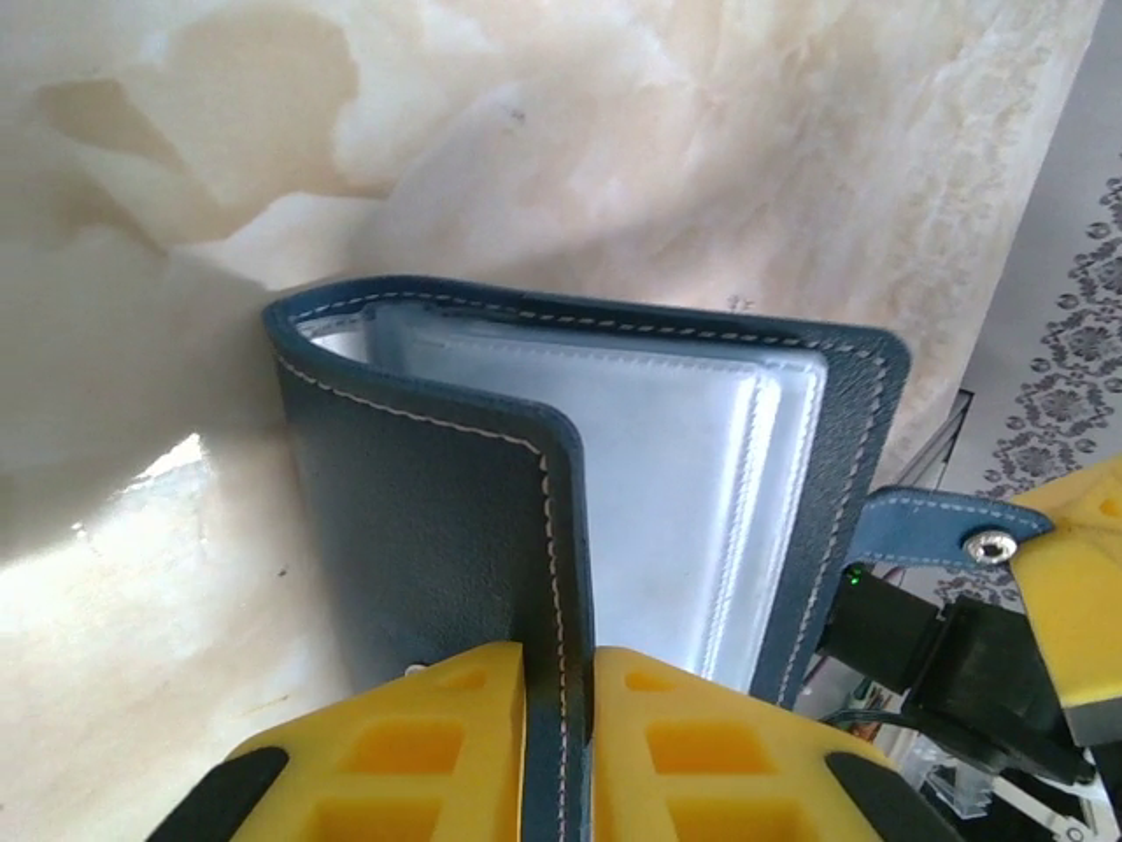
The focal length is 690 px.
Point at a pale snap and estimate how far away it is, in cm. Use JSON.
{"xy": [993, 548], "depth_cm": 14.7}
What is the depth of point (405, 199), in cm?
11.2
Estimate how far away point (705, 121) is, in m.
0.165
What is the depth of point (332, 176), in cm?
10.1
